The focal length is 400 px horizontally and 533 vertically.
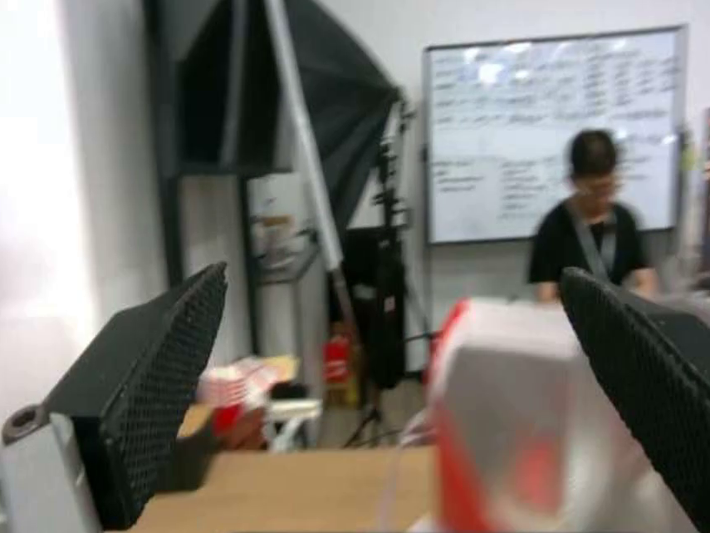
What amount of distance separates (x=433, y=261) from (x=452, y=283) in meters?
0.178

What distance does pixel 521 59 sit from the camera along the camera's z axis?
2490 millimetres

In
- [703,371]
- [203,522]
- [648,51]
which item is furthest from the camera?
[648,51]

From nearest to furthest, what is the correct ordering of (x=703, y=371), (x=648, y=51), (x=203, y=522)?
(x=703, y=371), (x=203, y=522), (x=648, y=51)

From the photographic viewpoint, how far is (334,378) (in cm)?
263.6

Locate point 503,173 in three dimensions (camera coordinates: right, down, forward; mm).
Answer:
(953, -448, 2568)

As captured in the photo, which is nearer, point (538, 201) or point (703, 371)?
point (703, 371)

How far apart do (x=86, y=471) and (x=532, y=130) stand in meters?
2.812

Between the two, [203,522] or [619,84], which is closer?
[203,522]

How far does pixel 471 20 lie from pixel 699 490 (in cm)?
282.6

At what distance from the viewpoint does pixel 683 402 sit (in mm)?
76

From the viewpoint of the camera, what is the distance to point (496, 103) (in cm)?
251.7

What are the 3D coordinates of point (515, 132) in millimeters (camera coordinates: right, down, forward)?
(1018, -638, 2536)

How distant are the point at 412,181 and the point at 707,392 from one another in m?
2.657

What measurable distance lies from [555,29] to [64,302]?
279.9 cm

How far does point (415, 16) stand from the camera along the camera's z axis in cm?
254.0

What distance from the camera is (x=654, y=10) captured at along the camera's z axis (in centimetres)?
249.8

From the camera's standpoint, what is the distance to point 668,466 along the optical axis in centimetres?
8.1

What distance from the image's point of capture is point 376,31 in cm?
255.7

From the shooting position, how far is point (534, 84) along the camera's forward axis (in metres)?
2.505

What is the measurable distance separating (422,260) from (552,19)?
4.658 feet

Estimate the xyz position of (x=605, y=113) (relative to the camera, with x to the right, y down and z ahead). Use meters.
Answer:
(1.588, -0.727, 2.513)

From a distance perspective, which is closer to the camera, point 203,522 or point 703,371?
point 703,371
